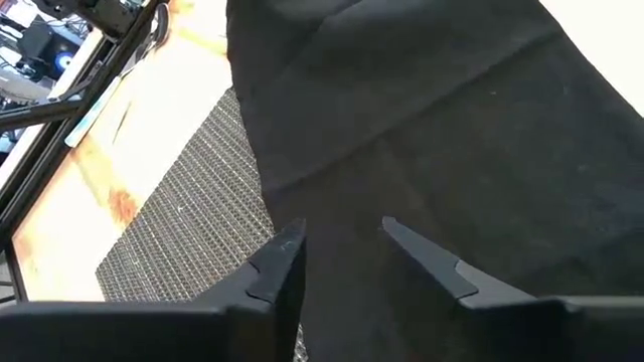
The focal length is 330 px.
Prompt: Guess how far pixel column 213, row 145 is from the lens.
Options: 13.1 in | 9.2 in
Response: 13.1 in

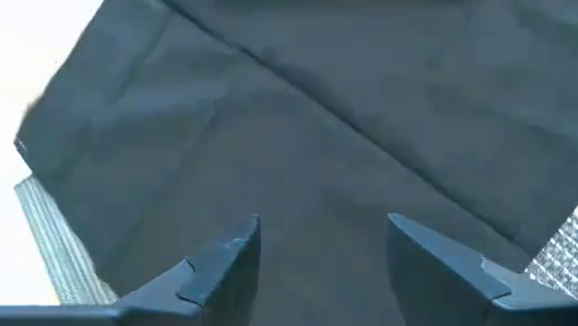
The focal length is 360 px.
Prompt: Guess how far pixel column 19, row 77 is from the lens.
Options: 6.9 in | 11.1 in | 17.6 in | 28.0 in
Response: 17.6 in

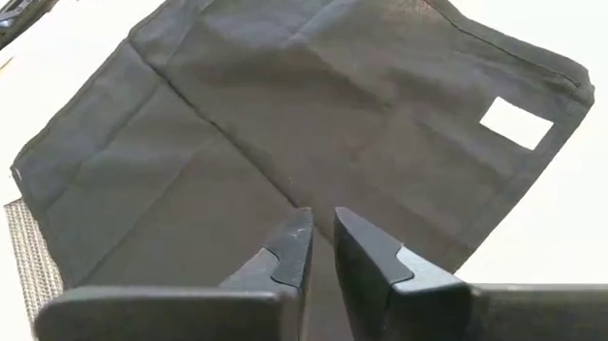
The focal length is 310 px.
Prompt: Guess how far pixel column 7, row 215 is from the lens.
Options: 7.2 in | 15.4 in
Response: 15.4 in

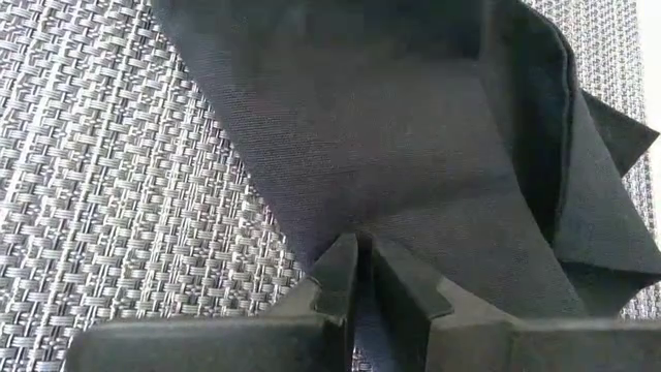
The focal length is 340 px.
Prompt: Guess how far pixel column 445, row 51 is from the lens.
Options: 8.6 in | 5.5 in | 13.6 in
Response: 5.5 in

